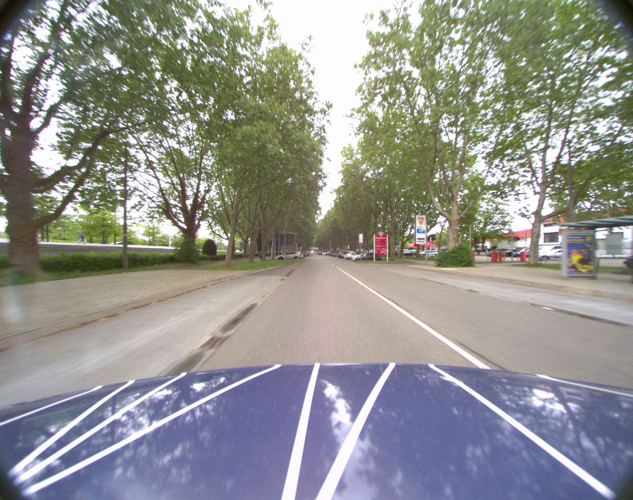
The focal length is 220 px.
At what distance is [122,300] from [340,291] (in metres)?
7.19

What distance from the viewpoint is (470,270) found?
51.4ft

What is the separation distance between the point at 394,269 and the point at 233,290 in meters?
14.5

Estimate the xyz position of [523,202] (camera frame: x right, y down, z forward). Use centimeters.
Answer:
(1816, -441, 1958)

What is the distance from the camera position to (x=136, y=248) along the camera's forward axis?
33.3 metres

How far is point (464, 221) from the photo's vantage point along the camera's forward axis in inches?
1357

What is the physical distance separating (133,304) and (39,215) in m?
9.30

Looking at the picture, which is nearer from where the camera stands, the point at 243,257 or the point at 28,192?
the point at 28,192

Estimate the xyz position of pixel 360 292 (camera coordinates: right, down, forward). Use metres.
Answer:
(1.63, 1.55, 8.57)

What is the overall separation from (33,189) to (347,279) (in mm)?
16231

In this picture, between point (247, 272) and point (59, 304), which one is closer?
point (59, 304)

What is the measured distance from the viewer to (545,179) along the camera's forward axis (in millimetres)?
18479

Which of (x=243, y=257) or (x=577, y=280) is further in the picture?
(x=243, y=257)

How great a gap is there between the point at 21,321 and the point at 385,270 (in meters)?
18.6

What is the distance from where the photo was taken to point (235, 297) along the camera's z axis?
818cm

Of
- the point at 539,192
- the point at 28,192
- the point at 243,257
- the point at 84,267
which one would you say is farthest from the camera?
the point at 243,257

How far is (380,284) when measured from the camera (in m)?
10.7

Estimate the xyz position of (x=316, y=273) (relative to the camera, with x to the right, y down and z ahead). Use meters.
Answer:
(-0.13, 1.55, 16.59)

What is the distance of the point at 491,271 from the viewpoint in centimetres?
1444

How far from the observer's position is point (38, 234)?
11064mm

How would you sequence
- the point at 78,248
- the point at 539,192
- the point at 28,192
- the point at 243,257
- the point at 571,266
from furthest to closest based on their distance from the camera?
1. the point at 243,257
2. the point at 78,248
3. the point at 539,192
4. the point at 28,192
5. the point at 571,266

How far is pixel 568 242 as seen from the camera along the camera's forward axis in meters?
9.59

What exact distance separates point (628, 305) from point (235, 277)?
50.9 feet
